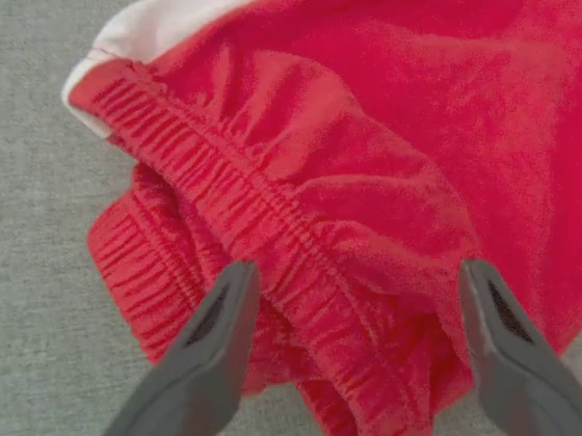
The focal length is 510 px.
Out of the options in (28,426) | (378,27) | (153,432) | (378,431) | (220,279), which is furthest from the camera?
(378,27)

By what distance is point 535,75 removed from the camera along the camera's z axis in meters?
0.178

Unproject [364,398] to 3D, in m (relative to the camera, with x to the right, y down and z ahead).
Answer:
(0.017, 0.042, 0.121)

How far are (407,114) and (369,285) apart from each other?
0.074 meters

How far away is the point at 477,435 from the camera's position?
14.5 cm

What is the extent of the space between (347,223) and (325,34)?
0.281 ft

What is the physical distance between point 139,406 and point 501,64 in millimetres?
166

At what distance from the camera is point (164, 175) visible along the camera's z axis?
0.444 feet

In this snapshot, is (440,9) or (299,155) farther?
(440,9)

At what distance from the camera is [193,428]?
0.075 meters

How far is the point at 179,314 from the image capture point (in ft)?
0.426

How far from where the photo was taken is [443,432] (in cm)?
14.5

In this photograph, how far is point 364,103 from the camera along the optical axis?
0.171m

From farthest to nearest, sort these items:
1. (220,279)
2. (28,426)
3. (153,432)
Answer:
(28,426), (220,279), (153,432)

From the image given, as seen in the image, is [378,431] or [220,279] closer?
[220,279]

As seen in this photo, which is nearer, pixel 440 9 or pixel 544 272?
pixel 544 272

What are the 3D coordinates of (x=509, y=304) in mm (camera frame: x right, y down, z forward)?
(38, 15, 84)

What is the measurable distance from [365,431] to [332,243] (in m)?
0.045

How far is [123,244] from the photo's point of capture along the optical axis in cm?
13.8

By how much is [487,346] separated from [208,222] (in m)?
0.074

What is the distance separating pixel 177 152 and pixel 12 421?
0.083 m

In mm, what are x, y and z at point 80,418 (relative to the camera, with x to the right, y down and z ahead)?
(-54, 53, 146)

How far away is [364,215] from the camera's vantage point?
0.126 metres
